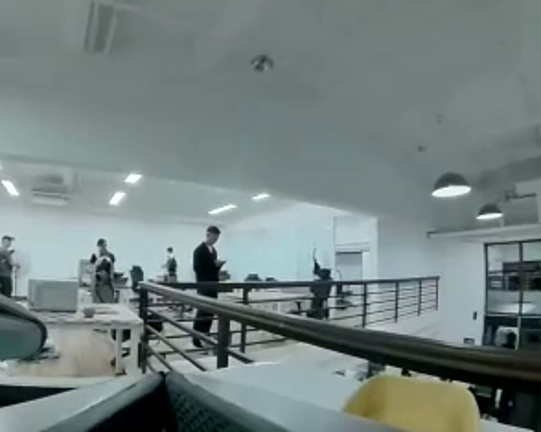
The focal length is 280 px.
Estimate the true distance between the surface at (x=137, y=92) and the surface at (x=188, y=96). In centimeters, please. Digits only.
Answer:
60.0
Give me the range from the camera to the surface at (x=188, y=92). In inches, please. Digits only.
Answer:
119.6
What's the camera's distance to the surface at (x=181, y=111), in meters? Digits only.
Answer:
2.990
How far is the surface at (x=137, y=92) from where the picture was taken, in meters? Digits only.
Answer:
2.702
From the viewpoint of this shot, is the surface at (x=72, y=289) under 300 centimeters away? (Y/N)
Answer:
Y
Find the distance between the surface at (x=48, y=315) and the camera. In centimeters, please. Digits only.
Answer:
163.5
